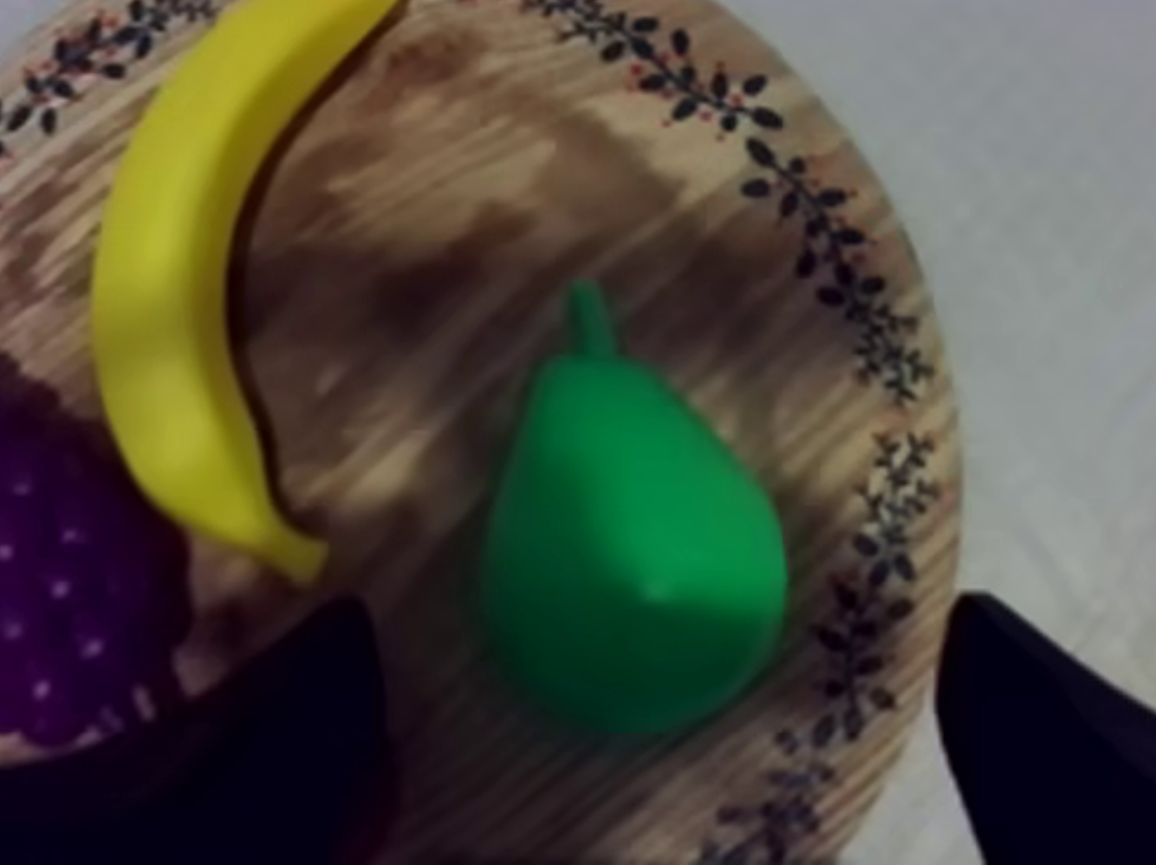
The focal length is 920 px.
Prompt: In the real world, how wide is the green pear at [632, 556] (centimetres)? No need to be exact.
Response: around 6 centimetres

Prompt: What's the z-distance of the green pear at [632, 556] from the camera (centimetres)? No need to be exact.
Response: around 16 centimetres

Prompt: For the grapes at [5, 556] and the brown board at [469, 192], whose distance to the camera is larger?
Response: the brown board

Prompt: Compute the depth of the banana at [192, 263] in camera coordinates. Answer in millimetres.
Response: around 174 millimetres

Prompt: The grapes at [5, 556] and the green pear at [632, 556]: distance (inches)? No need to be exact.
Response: around 5 inches

